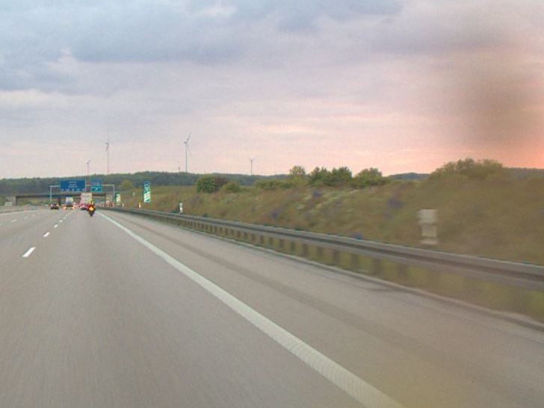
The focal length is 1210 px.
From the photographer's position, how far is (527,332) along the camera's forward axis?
1487 cm

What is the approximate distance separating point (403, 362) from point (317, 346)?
4.56 feet

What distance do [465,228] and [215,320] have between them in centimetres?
1431

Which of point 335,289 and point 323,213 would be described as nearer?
point 335,289

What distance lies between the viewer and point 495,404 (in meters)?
9.52

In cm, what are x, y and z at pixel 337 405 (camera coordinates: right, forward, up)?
(49, 933, -145)

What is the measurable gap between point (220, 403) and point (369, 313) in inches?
311

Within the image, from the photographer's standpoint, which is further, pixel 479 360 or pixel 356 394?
pixel 479 360

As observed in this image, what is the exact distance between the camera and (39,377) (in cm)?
1026

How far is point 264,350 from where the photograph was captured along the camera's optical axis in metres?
12.7

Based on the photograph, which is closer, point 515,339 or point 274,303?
point 515,339

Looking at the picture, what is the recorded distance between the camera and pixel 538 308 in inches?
657

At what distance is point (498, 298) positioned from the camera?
18183mm

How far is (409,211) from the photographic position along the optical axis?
3460 cm

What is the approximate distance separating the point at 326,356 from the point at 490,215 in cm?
1650

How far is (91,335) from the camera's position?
44.2 ft

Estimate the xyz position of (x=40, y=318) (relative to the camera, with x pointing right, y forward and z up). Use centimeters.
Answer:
(-297, 1535, -141)

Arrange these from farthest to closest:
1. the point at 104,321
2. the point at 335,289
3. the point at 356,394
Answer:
the point at 335,289, the point at 104,321, the point at 356,394

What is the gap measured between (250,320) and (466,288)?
547 cm

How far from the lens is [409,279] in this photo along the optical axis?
22.5m

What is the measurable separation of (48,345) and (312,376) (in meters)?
3.26

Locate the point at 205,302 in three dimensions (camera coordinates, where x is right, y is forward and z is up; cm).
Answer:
(-101, 1844, -143)

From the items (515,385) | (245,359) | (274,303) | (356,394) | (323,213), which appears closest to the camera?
(356,394)
